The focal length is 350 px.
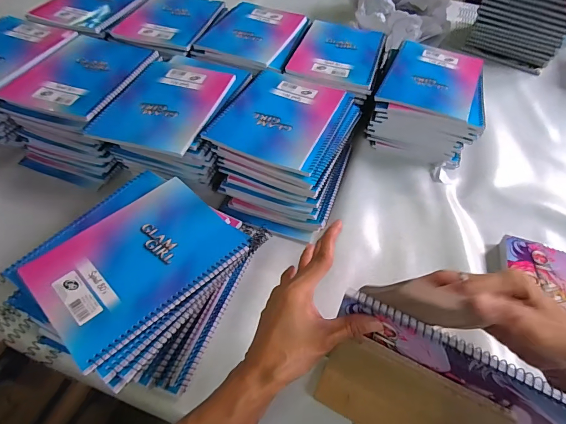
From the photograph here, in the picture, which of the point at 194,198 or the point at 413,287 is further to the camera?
the point at 194,198

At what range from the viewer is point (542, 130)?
68.4 cm

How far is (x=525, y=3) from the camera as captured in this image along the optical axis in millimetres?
745

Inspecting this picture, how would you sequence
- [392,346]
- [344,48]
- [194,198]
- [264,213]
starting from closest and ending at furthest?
[392,346]
[194,198]
[264,213]
[344,48]

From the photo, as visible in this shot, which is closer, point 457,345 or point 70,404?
point 457,345

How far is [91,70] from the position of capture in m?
0.571

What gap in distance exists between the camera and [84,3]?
71.8 cm

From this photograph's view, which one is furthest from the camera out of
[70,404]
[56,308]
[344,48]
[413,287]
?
[70,404]

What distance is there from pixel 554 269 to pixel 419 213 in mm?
192

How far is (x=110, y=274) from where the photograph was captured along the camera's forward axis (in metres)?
0.378

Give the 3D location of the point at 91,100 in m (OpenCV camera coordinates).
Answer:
(-0.286, -0.167, 0.527)

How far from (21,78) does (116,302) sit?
42.7 cm

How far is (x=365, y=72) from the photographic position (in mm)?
587

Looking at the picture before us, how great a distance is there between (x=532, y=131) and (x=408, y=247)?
41.7 cm

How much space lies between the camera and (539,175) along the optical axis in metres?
0.620

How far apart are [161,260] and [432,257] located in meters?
0.368

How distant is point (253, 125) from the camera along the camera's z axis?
497 mm

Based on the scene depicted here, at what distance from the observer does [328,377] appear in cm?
38.9

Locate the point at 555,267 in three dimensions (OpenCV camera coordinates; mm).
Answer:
(380, 77, 472)

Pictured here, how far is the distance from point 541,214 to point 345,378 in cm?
43.8

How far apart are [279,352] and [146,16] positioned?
692 millimetres

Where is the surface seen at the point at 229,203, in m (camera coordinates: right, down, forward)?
(-0.083, -0.014, 0.545)

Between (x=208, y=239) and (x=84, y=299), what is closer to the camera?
(x=84, y=299)
